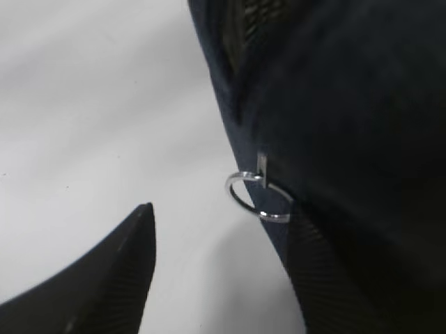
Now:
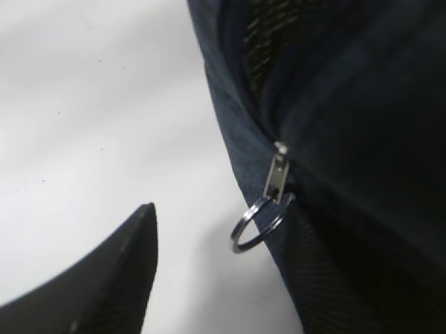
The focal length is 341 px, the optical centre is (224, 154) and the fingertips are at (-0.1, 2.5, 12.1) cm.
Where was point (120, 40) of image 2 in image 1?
[135, 53]
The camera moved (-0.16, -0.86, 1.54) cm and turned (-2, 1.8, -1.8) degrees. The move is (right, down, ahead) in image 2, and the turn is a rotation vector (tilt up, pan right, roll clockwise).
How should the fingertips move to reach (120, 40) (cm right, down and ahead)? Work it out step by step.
In image 1: (135, 53)
Lens distortion: small
Without the rotation = (135, 53) rotated by (2, -1.8, 1.8) degrees = (126, 36)
Disparity in x = 126 − 120 = 6 px, too small to triangulate
Estimated depth ≈ 28.0 cm
Right of the camera ≈ -8.4 cm
Down from the camera ≈ -9.3 cm
Offset = (right, down, depth) − fingertips = (-8.4, -9.3, 28.0) − (-0.1, 2.5, 12.1) = (-8.3, -11.8, 15.9) cm
Between the fingers? no
